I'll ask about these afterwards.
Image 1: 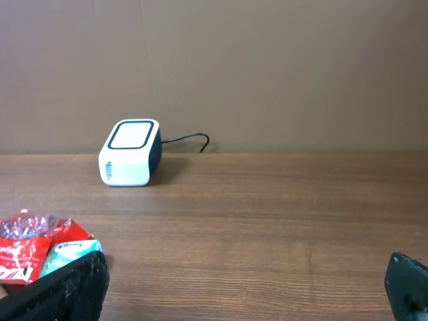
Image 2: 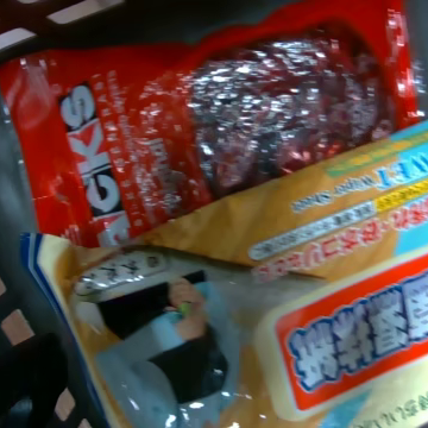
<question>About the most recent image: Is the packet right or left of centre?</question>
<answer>right</answer>
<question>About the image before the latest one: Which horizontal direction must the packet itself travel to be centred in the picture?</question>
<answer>right</answer>
